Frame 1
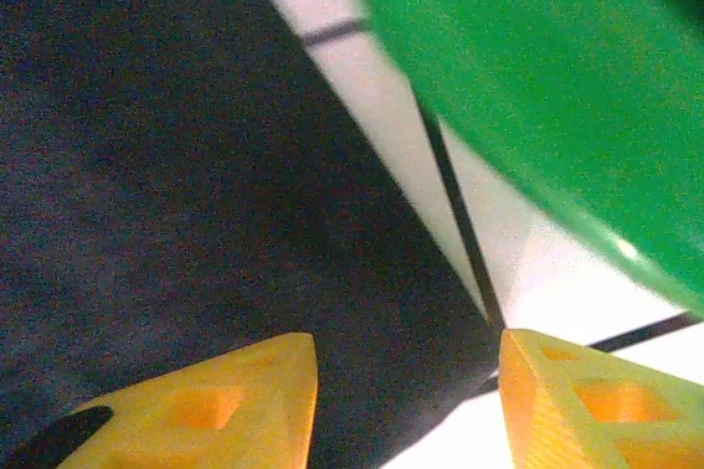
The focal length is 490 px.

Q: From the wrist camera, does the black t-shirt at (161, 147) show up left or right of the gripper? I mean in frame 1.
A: Left.
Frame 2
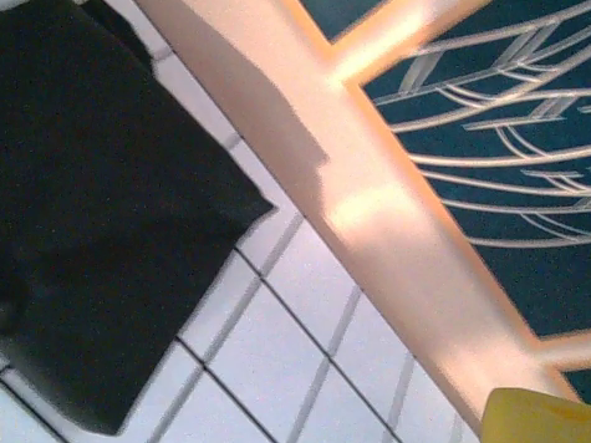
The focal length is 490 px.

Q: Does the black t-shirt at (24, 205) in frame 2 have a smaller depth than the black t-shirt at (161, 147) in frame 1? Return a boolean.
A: False
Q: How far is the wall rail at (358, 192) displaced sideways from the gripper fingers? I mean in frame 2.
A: Right 11.9 cm.
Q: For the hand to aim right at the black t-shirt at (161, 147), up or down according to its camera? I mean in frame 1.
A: Up.
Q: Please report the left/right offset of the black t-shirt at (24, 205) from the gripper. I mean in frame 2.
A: Left 11.5 cm.
